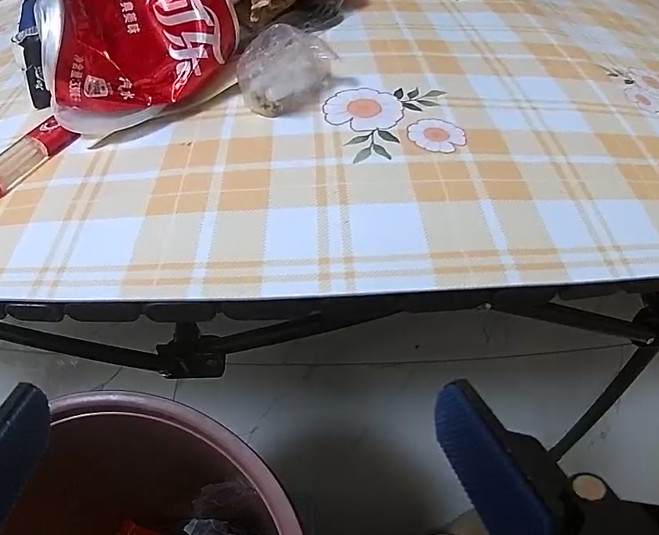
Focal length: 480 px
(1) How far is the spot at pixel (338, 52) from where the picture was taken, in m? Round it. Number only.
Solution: 0.26
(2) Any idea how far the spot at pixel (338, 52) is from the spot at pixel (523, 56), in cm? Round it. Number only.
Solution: 12
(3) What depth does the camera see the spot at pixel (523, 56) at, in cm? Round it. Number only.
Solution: 26
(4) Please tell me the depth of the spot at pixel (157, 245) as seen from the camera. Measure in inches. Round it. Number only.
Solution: 7
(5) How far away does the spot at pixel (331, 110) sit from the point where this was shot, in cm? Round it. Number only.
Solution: 22
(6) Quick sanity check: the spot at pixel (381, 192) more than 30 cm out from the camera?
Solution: No.
